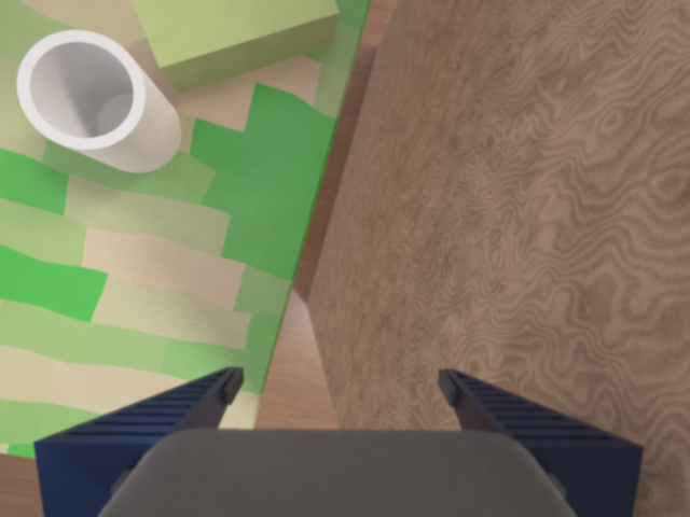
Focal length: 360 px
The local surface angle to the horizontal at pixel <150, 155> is 89°.
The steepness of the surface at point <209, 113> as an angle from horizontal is 0°.
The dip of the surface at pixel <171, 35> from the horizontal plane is 0°.
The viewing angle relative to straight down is 9°.
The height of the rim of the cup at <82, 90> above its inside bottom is 5.3 centimetres.
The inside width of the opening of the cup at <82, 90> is 4.1 centimetres.
